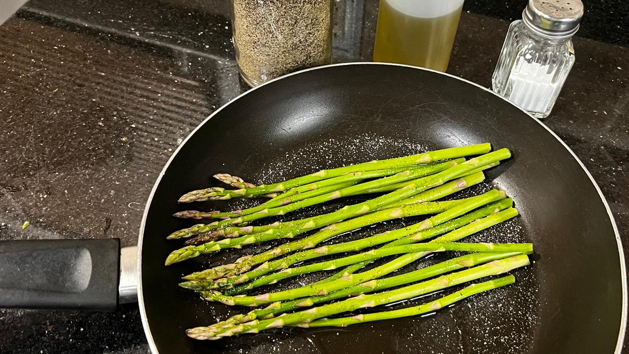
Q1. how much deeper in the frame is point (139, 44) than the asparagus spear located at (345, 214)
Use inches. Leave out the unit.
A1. 4.0

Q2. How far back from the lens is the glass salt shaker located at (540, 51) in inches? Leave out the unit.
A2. 19.5

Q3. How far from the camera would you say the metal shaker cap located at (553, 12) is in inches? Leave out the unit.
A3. 17.9

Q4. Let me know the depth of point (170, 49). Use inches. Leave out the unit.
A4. 22.0

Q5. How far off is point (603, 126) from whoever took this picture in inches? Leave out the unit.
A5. 20.4

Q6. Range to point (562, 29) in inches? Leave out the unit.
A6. 18.1

